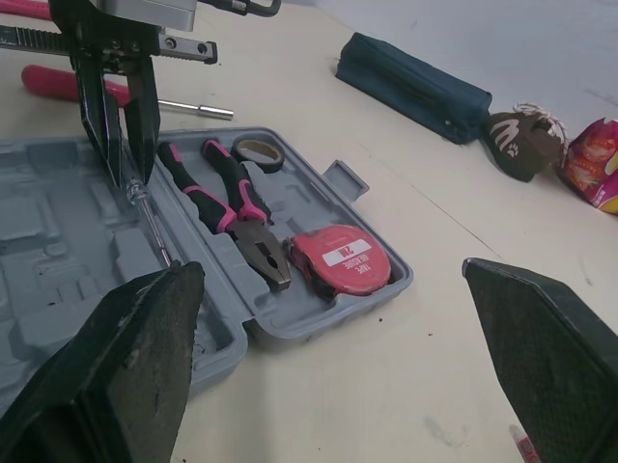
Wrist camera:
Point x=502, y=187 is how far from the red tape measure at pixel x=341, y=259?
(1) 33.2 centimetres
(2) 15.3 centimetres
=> 1
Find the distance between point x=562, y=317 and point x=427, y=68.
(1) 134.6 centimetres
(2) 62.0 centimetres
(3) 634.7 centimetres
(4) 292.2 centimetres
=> 2
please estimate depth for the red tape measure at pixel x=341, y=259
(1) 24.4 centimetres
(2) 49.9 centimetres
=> 1
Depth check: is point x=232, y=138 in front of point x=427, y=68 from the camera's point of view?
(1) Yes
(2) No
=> 1
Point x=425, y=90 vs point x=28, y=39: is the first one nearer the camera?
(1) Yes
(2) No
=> 2
